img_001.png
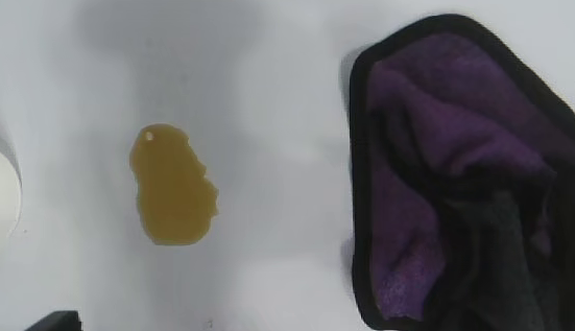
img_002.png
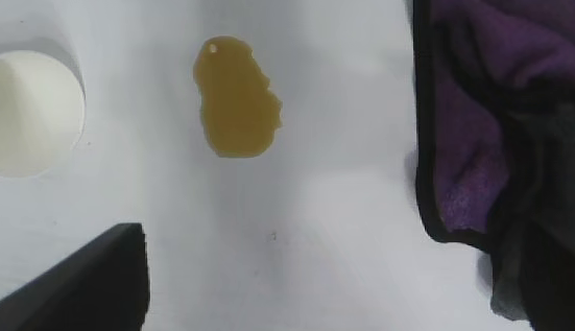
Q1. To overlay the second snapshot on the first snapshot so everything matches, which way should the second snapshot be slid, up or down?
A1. down

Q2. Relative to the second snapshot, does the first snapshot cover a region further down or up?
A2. up

